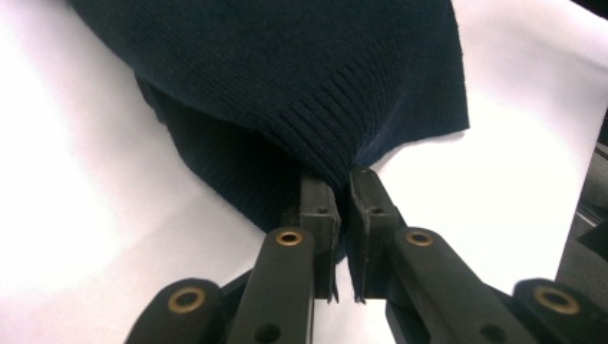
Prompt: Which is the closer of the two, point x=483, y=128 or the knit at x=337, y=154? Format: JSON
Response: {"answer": "knit at x=337, y=154"}

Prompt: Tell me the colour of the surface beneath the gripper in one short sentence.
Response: The surface is white.

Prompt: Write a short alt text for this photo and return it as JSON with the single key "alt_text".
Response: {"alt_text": "A black robotic gripper pinching the ribbed edge of a dark knitted fabric over a white surface."}

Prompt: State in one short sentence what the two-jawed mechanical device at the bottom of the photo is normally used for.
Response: It is normally used for grasping and holding objects.

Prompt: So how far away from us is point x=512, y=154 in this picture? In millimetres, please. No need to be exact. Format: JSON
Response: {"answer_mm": 208}

